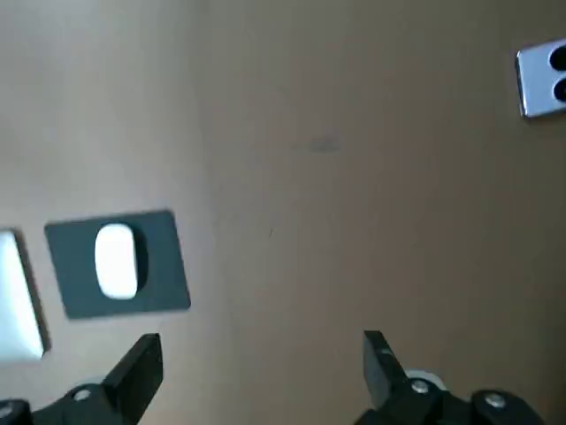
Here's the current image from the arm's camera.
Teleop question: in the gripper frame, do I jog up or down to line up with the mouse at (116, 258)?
It's down.
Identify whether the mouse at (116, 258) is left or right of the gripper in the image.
Left, as far as I can tell.
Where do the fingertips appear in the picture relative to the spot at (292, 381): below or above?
In the picture, the fingertips are above the spot at (292, 381).
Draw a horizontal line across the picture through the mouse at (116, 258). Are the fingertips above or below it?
The fingertips appear below the mouse at (116, 258) in the picture.
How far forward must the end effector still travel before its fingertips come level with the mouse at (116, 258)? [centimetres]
About 35.0cm, forward only.
